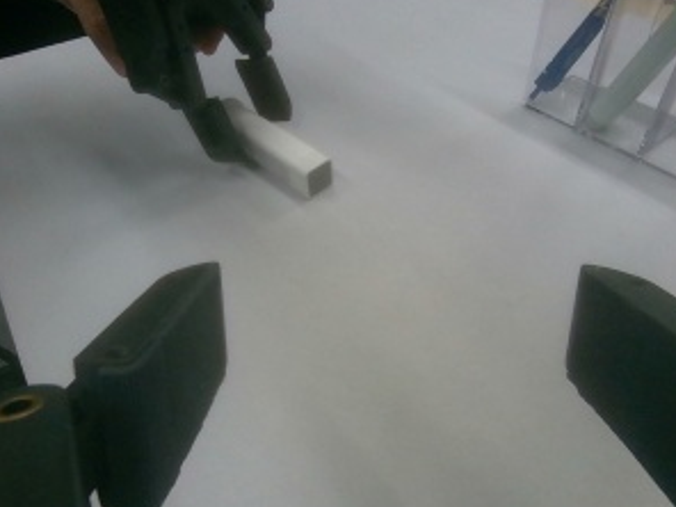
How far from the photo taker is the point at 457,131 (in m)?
0.313

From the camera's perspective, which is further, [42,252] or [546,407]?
[42,252]

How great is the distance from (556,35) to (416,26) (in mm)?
162

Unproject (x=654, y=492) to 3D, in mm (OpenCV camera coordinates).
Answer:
(107, 81, 163)

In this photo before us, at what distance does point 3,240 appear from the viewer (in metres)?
0.271

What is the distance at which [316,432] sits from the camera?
186mm

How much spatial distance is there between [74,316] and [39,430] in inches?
7.74

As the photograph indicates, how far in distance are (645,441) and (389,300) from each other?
15.0 cm

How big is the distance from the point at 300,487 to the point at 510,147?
0.226 meters

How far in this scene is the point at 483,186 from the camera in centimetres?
27.6

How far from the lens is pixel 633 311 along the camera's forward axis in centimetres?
8.0

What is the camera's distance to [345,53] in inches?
15.46

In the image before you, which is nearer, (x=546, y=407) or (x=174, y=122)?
(x=546, y=407)

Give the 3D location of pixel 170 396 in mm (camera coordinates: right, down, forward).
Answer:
(-25, 21, 74)

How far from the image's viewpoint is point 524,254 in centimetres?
23.9

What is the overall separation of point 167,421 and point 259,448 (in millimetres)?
120

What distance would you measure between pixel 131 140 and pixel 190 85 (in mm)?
100

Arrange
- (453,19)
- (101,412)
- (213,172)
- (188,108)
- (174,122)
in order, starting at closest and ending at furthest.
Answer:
(101,412) < (188,108) < (213,172) < (174,122) < (453,19)

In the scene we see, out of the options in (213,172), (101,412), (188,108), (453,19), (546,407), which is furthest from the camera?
(453,19)

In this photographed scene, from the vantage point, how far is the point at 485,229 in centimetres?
25.3

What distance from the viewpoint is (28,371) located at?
0.214 metres

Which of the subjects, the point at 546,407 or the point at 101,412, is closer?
the point at 101,412

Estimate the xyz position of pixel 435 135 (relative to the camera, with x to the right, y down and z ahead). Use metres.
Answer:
(0.061, -0.074, 0.311)
